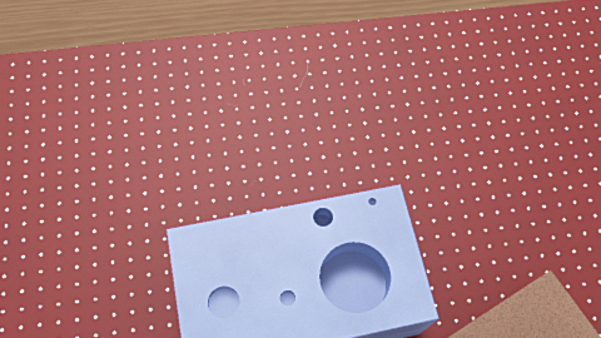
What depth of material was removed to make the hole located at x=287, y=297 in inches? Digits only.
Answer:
0.2
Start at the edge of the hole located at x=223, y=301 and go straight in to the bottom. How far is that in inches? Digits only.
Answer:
0.2
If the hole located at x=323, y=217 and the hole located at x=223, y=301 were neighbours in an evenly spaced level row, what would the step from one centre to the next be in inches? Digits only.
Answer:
3.5
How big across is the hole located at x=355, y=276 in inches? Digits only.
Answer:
1.9
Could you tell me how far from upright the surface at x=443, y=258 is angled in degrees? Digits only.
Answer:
90
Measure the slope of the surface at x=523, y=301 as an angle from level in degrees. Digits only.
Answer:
0
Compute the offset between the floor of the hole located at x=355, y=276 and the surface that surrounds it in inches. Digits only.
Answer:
1.0
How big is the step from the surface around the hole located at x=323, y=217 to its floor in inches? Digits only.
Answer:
0.6
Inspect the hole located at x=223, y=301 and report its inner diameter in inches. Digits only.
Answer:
0.8
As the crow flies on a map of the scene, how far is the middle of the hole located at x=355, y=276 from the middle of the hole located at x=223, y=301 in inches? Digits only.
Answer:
3.5
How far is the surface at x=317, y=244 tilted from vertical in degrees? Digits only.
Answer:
90
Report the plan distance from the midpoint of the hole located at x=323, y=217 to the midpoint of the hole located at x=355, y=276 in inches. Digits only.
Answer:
1.8
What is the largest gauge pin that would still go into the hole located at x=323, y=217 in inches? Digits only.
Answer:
0.6
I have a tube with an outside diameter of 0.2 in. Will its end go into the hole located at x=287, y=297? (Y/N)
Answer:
Y.
